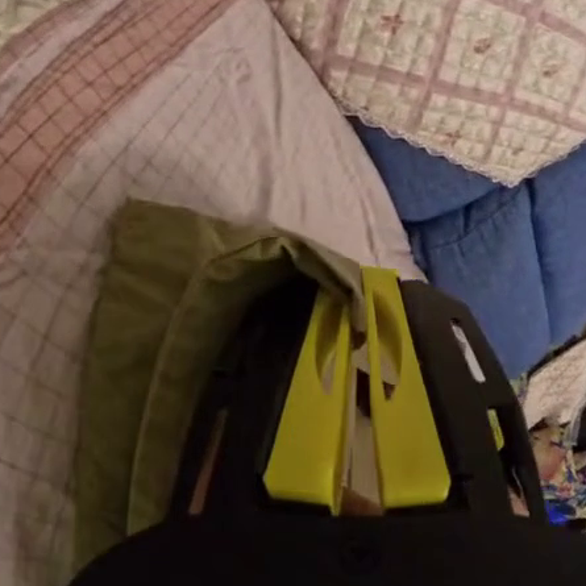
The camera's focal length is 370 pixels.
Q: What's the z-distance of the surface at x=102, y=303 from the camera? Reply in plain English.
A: The estimated depth of the surface at x=102, y=303 from the camera is 30.6 centimeters.
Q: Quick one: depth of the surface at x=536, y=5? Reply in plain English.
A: The camera's distance to the surface at x=536, y=5 comes out to 62.4 centimeters.
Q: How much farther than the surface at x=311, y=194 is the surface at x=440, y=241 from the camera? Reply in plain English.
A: The extra depth of the surface at x=440, y=241 over the surface at x=311, y=194 is 57.4 centimeters.
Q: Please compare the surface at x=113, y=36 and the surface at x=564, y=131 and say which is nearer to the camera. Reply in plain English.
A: Weighing the surface at x=113, y=36 against the surface at x=564, y=131 for camera distance, the nearer is the surface at x=113, y=36.
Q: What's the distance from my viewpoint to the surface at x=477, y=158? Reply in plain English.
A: Relative to the camera, the surface at x=477, y=158 sits at a depth of 95.9 centimeters.
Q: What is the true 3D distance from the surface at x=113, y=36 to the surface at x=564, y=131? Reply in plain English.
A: The distance of the surface at x=113, y=36 from the surface at x=564, y=131 is about 126.8 centimeters.
